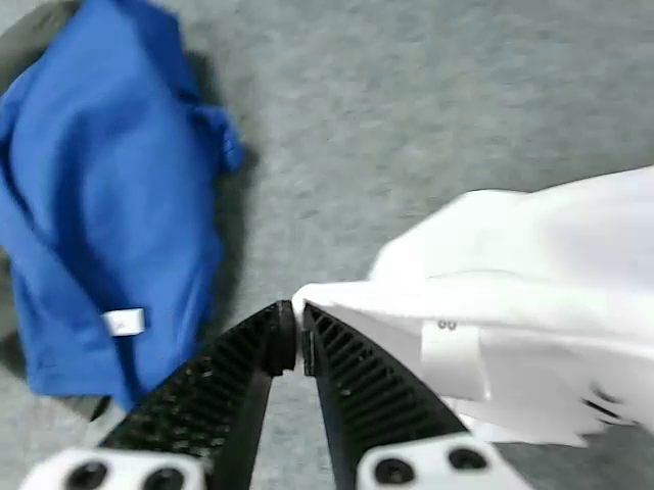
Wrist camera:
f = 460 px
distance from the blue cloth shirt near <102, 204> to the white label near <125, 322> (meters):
0.063
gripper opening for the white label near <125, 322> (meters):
0.014
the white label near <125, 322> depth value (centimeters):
24.3
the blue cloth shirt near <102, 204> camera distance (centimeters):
24.7
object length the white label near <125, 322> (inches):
0.8
